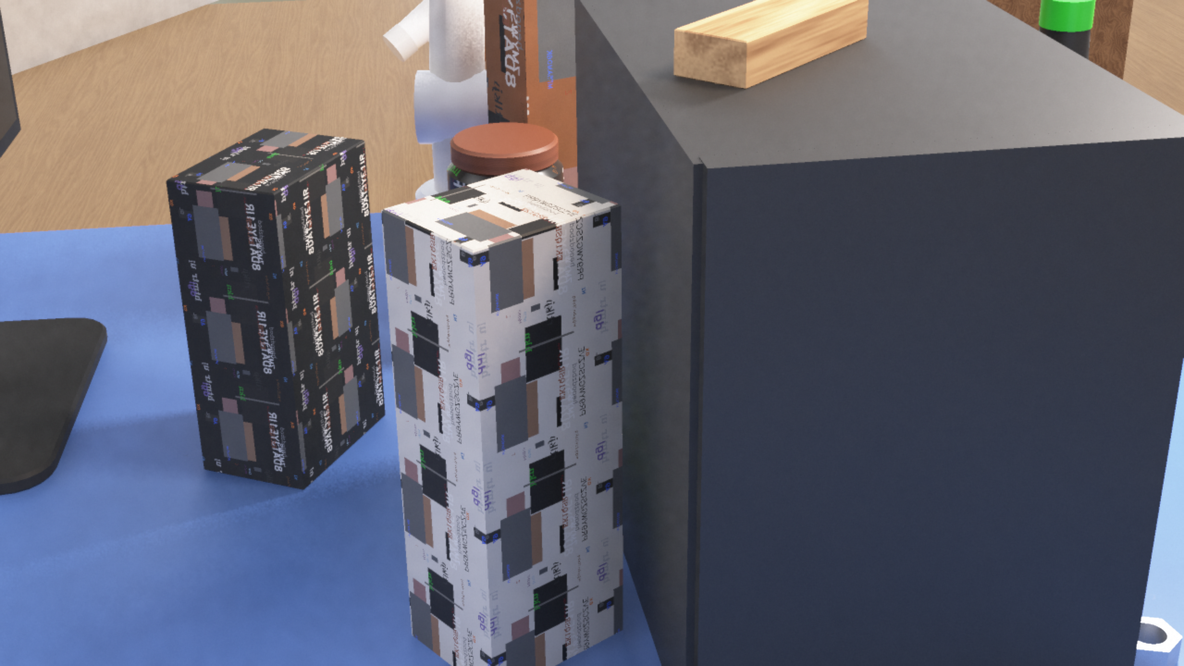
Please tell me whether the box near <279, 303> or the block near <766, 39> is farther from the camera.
Seen from the camera, of the box near <279, 303> and the block near <766, 39> the further one is the box.
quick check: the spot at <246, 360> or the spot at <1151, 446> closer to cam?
Between the spot at <246, 360> and the spot at <1151, 446>, the one more in the foreground is the spot at <1151, 446>.
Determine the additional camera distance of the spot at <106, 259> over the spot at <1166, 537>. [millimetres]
The depth of the spot at <106, 259> exceeds that of the spot at <1166, 537> by 364 millimeters.
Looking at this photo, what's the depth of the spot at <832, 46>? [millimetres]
The depth of the spot at <832, 46> is 704 millimeters.
